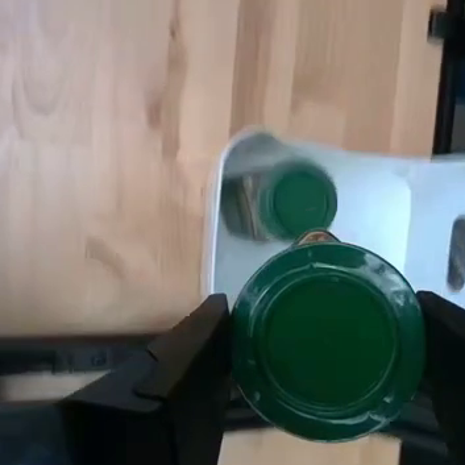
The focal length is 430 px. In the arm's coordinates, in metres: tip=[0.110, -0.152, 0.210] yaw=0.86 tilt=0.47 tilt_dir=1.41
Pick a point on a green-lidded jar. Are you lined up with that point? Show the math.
Green-lidded jar: at (326, 340)
Spot straight below the gripper: (317, 316)
Gap right in the picture ≈ -0.008 m, after correcting for the viewing angle (in raw pixels, the point is right of the landing spot)
Gap up in the picture ≈ 0.001 m
Picture right, in the arm's axes = (cos(yaw), sin(yaw)) = (cos(0.86), sin(0.86)) = (0.652, 0.758)
Picture up, in the arm's axes = (-sin(yaw), cos(yaw)) = (-0.758, 0.652)
Move = gap right × picture right + gap up × picture up = -0.008 × (0.652, 0.758) + 0.001 × (-0.758, 0.652) = (-0.006, -0.005) m
Goal = tip + move = (0.110, -0.152) + (-0.006, -0.005) = (0.104, -0.157) m
Length of the move = √((-0.006)² + (-0.005)²) = 0.008 m
Lined up (within 0.02 m)? 0.008 < 0.02, so yes
